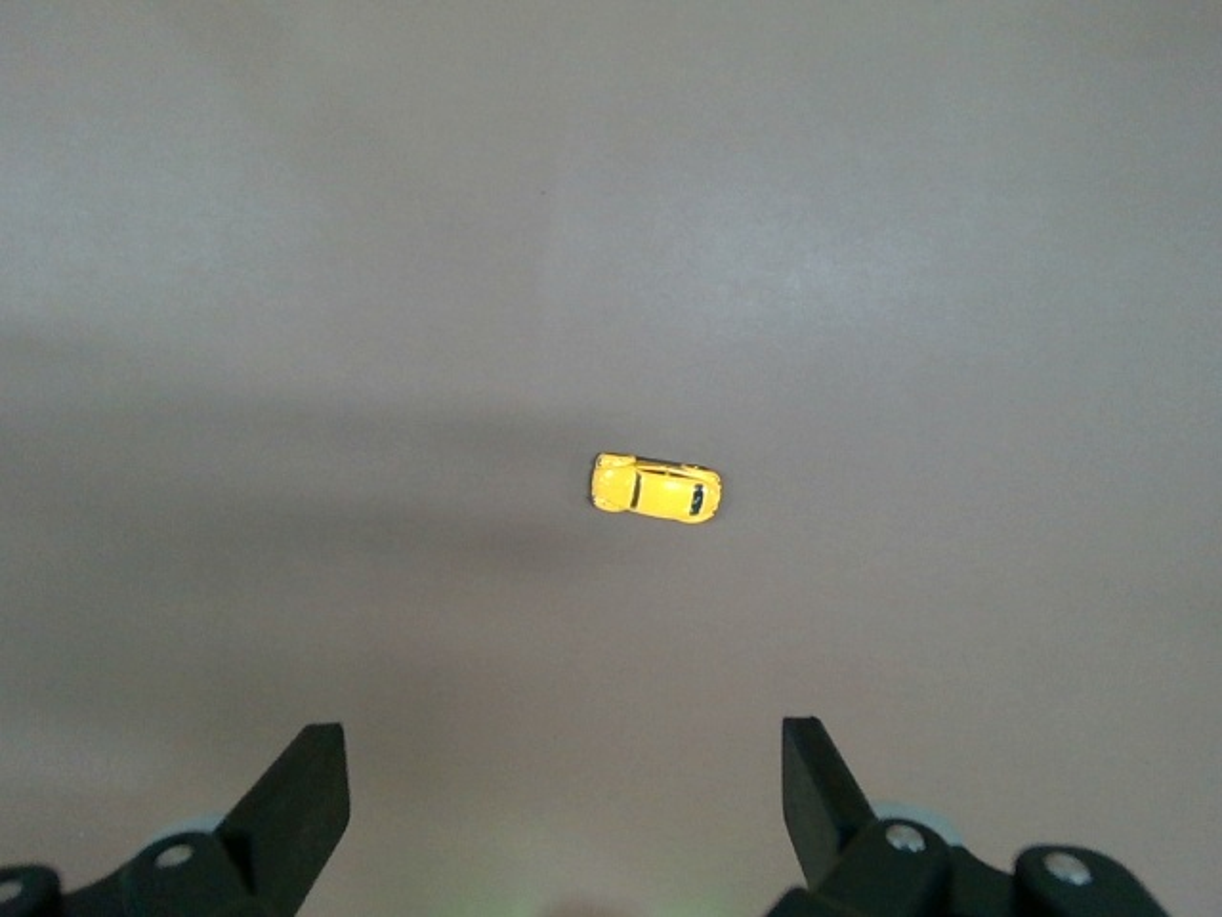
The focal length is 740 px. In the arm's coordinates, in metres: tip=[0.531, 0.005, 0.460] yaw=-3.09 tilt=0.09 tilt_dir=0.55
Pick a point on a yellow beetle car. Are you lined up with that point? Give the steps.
Yellow beetle car: pixel (655, 488)
Going straight down, the gripper lands at: (639, 444)
Offset right in the picture ≈ 0.015 m
Offset up in the picture ≈ -0.028 m
Picture right, in the arm's axes = (cos(yaw), sin(yaw)) = (cos(-3.09), sin(-3.09)) = (-0.999, -0.052)
Picture up, in the arm's axes = (-sin(yaw), cos(yaw)) = (0.052, -0.999)
Move = offset right × picture right + offset up × picture up = 0.015 × (-0.999, -0.052) + (-0.028) × (0.052, -0.999) = (-0.016, 0.027) m
New position = tip + move = (0.531, 0.005) + (-0.016, 0.027) = (0.515, 0.032) m
Distance to move = √((-0.016)² + 0.027²) = 0.031 m
Lined up (within 0.02 m)? 0.031 ≥ 0.02, so no
